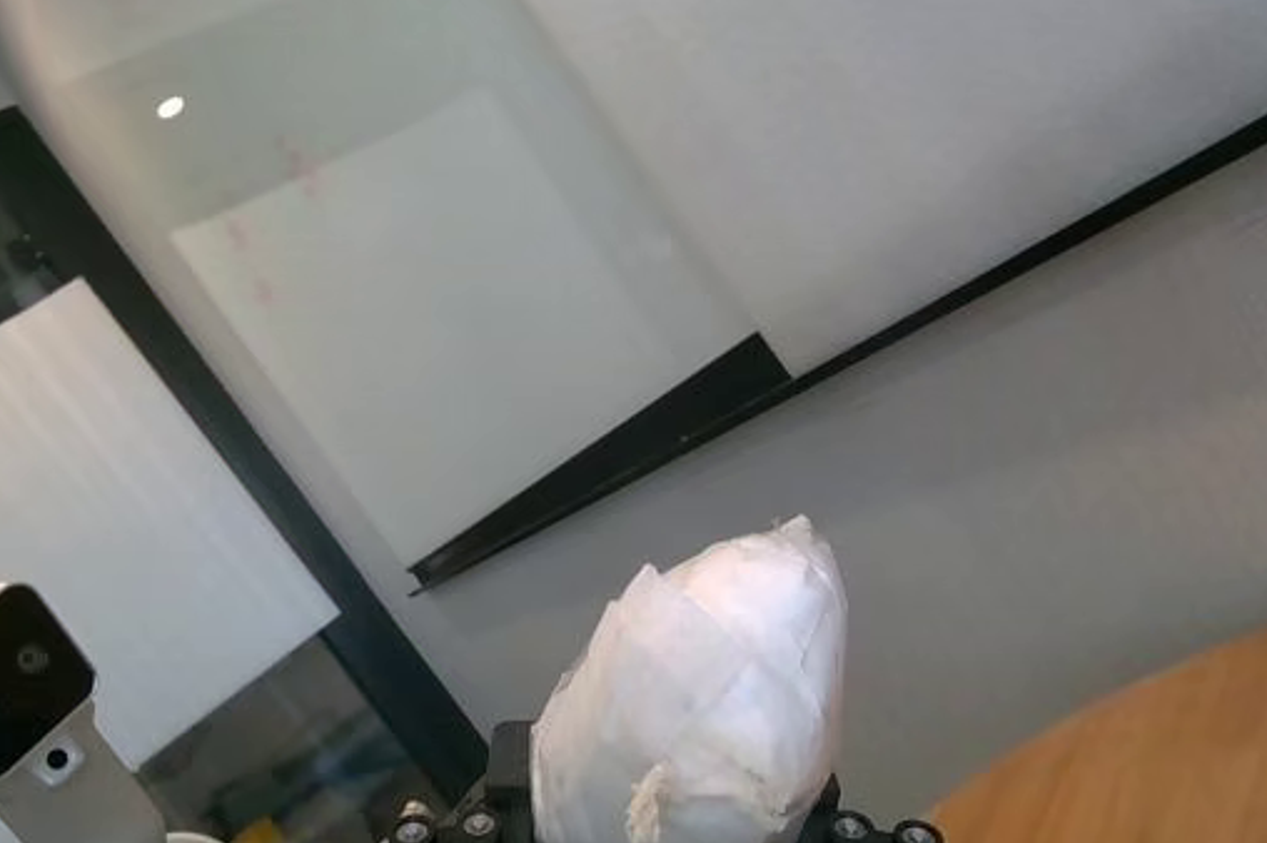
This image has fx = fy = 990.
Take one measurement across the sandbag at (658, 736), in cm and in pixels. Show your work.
Physical size ~ 4.8 cm
Edge pixels: (534, 729), (836, 747)
Apparent size = sqrt((836 - 534)**2 + (747 - 729)**2) = 303 px
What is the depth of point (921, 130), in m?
0.54
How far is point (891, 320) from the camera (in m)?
0.64
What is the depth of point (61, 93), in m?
1.88
